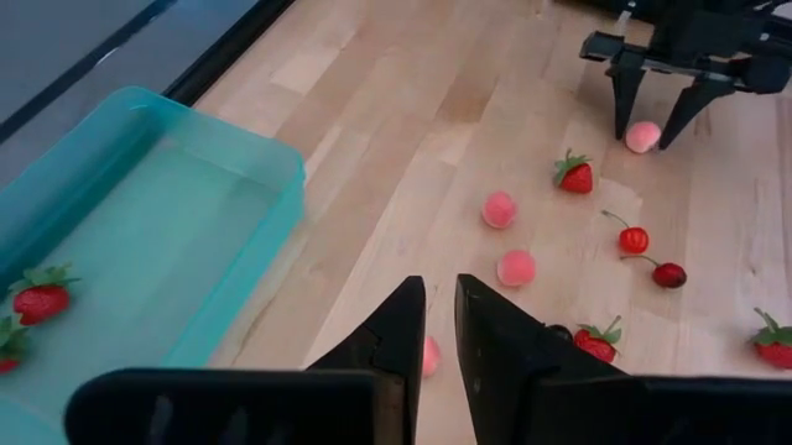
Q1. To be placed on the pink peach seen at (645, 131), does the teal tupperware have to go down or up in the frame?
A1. Up

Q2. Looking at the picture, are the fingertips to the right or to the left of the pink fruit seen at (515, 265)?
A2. Left

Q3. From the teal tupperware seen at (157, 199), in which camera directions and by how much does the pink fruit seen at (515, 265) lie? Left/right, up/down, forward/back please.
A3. 32.3 cm right, then 5.8 cm down, then 2.5 cm back

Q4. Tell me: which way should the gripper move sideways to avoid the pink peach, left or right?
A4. Left

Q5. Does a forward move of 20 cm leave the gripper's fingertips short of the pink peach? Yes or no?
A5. Yes

